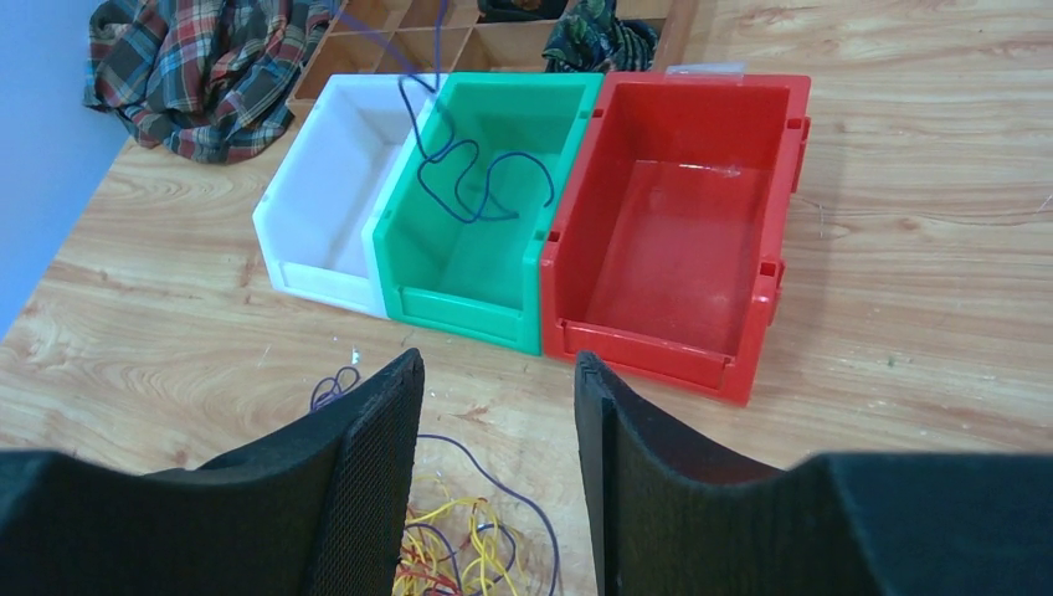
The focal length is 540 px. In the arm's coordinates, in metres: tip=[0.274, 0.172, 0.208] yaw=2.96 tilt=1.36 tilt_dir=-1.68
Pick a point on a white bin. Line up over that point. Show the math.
White bin: at (327, 195)
Spot straight below the gripper: (622, 476)
Gap right in the picture ≈ -0.225 m
Gap up in the picture ≈ 0.233 m
Picture right, in the arm's axes = (cos(yaw), sin(yaw)) = (cos(2.96), sin(2.96)) = (-0.984, 0.181)
Picture up, in the arm's axes = (-sin(yaw), cos(yaw)) = (-0.181, -0.984)
Move = gap right · picture right + gap up · picture up = -0.225 · (-0.984, 0.181) + 0.233 · (-0.181, -0.984) = (0.179, -0.270) m
Goal = tip + move = (0.274, 0.172) + (0.179, -0.270) = (0.453, -0.098) m
Distance to move = √(0.179² + (-0.270)²) = 0.324 m
Lined up to begin with (within 0.02 m)? 0.324 ≥ 0.02, so no
